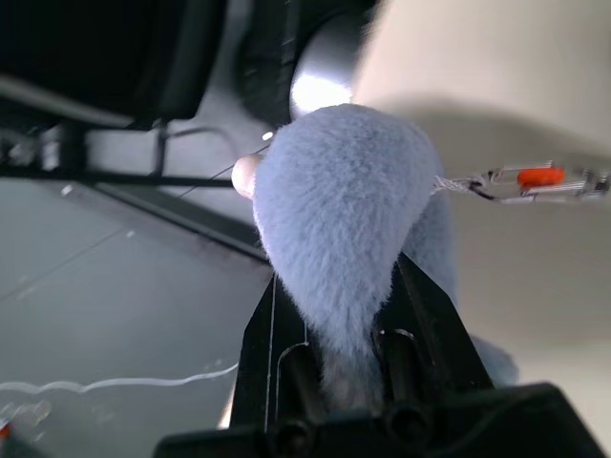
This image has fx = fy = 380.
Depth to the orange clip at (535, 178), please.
~11.8 centimetres.
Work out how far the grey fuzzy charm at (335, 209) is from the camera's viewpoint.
~6.6 centimetres.
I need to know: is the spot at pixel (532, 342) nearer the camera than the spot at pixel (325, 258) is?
No.
